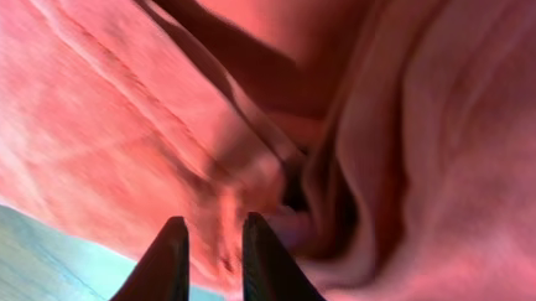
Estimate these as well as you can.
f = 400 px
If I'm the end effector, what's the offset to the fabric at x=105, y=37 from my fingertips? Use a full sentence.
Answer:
To bring the fingertips to the fabric, the gripper must move 1.0 in left, 1.7 in up and 0.9 in forward.
